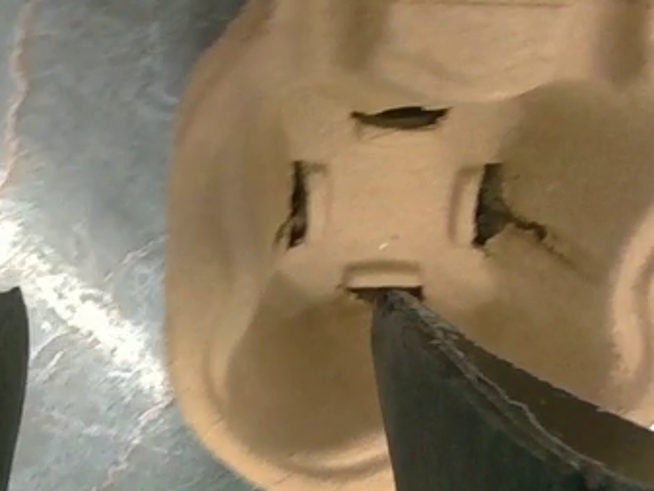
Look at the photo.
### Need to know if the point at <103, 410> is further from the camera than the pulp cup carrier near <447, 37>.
Yes.

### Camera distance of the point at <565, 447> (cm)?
Looks like 8.4 centimeters.

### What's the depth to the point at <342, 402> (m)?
The point at <342, 402> sits about 0.190 meters away.

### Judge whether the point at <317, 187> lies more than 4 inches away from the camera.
Yes.

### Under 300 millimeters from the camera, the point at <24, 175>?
Yes.

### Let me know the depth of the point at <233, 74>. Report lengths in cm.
Its depth is about 14.6 centimeters.

